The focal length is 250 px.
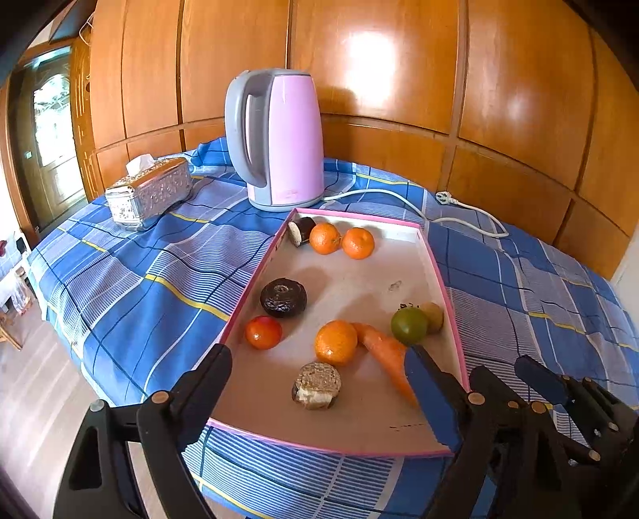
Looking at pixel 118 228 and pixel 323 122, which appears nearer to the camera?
pixel 118 228

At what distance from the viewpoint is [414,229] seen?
0.328 meters

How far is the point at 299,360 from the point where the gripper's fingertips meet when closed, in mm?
73

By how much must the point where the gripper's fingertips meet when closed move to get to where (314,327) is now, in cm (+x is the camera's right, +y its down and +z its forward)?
(-0.2, 1.1, 9.1)

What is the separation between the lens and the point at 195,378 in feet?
0.255

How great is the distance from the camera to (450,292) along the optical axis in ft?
0.901

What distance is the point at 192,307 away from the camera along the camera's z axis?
232 millimetres

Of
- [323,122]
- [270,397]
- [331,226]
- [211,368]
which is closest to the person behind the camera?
[211,368]

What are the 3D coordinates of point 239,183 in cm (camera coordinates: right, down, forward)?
(-17.4, -21.2, 50.6)

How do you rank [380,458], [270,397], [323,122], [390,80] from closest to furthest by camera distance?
[380,458] < [270,397] < [390,80] < [323,122]

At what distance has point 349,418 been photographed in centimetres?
15.6

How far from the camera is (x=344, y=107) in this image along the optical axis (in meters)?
0.454

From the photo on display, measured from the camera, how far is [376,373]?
0.186 meters

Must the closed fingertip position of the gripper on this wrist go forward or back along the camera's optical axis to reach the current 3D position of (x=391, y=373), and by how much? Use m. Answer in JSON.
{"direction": "forward", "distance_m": 0.039}

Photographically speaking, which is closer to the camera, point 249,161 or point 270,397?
point 270,397

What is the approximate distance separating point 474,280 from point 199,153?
0.753 metres

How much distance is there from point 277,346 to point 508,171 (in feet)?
1.971

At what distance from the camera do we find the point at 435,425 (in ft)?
0.226

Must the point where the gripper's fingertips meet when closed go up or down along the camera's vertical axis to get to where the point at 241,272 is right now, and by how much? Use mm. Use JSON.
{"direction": "up", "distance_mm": 41}

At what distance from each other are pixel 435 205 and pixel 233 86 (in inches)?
17.11

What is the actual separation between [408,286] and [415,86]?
444 mm

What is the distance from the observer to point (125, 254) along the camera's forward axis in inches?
12.41

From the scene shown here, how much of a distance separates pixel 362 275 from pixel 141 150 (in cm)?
96.9

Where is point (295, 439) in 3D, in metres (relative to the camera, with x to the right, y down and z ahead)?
(-0.015, 0.112, 0.143)

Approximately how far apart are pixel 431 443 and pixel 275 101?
435 millimetres

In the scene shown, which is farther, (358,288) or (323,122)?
(323,122)

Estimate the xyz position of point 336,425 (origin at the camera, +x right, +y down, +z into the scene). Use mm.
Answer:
(14, 105, 152)
